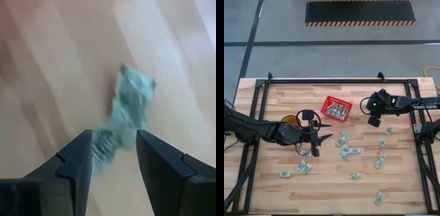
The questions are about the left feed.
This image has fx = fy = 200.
**Is the blurred sachet @ (125, 114) beyond where the jaws end up after a 3 in advance along their pointing direction? Format: JSON**
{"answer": false}

**What's the lateral misalignment of the blurred sachet @ (125, 114) relative to the jaws? [inches] Format: JSON Count right as positive.**
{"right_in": 0.3}

